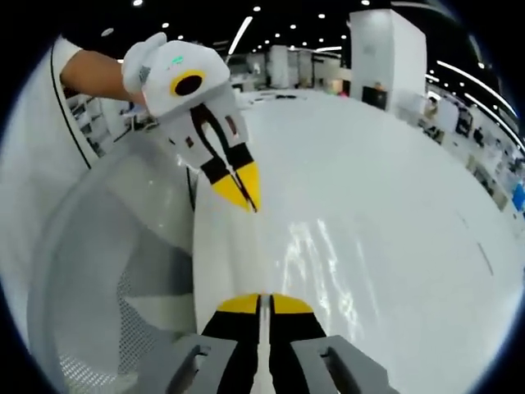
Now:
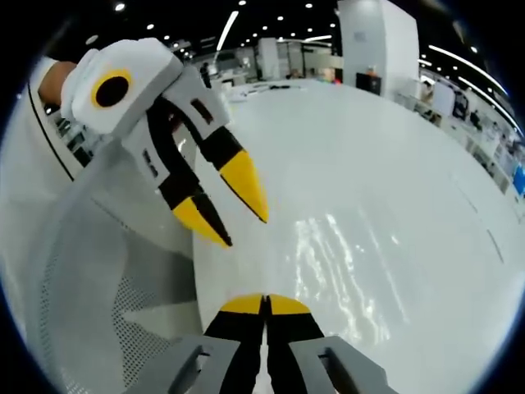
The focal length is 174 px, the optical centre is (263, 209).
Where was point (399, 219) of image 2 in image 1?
[387, 232]
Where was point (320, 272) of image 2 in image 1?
[306, 275]
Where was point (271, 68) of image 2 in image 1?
[281, 76]
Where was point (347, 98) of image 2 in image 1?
[351, 111]
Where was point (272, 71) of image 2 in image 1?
[281, 78]
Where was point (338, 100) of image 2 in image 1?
[342, 114]
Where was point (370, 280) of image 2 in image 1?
[352, 286]
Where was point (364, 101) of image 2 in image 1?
[368, 116]
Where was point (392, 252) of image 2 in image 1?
[376, 262]
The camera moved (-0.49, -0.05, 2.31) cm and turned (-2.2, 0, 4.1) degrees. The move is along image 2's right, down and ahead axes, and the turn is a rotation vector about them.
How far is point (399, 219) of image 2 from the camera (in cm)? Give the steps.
Match in image 1: (387, 232)
Lens distortion: too large to triangulate
Depth ≈ 19.2 cm
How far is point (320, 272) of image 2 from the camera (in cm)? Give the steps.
Match in image 1: (306, 275)
Lens distortion: too large to triangulate
Depth ≈ 16.6 cm
